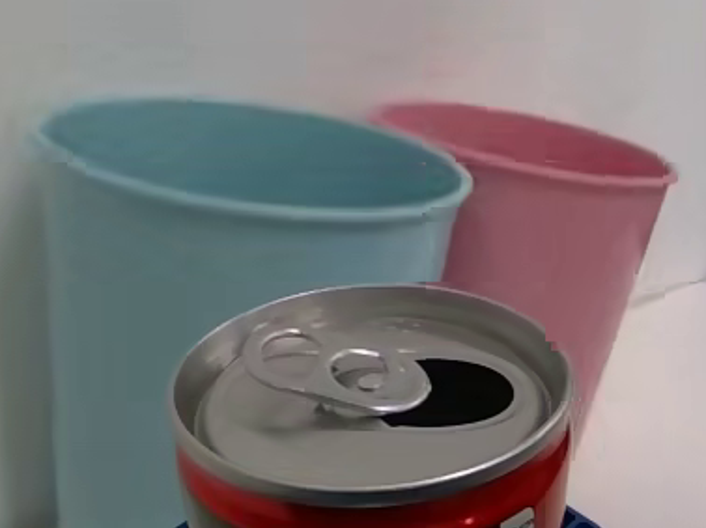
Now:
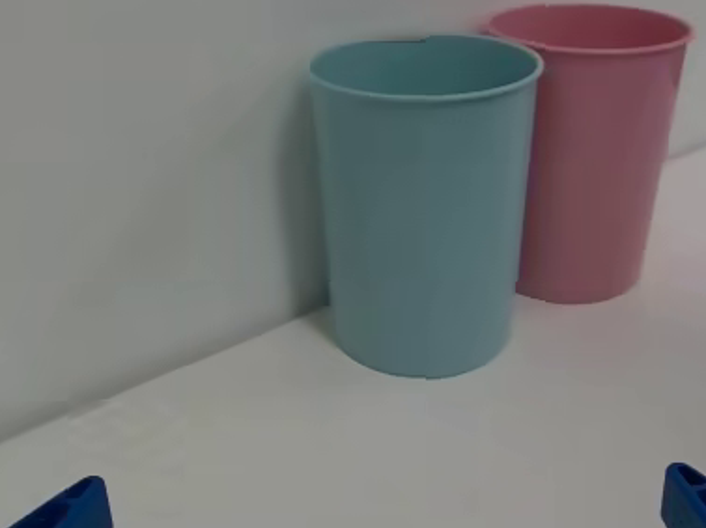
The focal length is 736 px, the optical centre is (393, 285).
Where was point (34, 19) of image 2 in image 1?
out of view
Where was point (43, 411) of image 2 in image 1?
out of view
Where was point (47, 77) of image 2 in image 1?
out of view
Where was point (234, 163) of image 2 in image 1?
out of view
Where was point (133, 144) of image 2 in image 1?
out of view
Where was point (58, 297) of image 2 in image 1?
out of view
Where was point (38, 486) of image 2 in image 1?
out of view
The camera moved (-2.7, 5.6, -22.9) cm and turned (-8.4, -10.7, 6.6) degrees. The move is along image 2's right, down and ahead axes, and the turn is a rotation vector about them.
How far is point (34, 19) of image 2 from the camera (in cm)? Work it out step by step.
In image 1: out of view, so can't triangulate
Depth ≈ 43.0 cm
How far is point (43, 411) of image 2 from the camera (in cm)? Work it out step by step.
In image 1: out of view, so can't triangulate
Depth ≈ 53.7 cm
